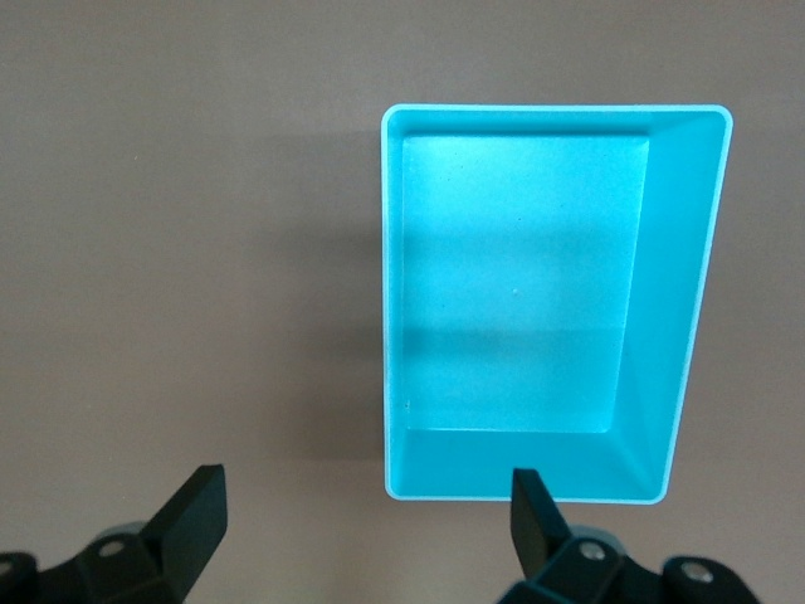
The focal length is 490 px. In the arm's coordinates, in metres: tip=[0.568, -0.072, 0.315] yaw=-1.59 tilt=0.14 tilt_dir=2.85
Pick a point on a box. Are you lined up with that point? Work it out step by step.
Box: pixel (674, 315)
Going straight down, the gripper lands at: (402, 288)
Error right in the image ≈ 0.222 m
Error up in the image ≈ -0.009 m
Image right, in the arm's axes = (cos(yaw), sin(yaw)) = (cos(-1.59), sin(-1.59)) = (-0.019, -1.000)
Image up, in the arm's axes = (-sin(yaw), cos(yaw)) = (1.000, -0.019)
Move = error right * image right + error up * image up = 0.222 * (-0.019, -1.000) + (-0.009) * (1.000, -0.019) = (-0.013, -0.222) m
Goal = tip + move = (0.568, -0.072) + (-0.013, -0.222) = (0.555, -0.294) m
Length of the move = sqrt((-0.013)^2 + (-0.222)^2) = 0.222 m
Lined up (within 0.02 m)? 0.222 >= 0.02, so no
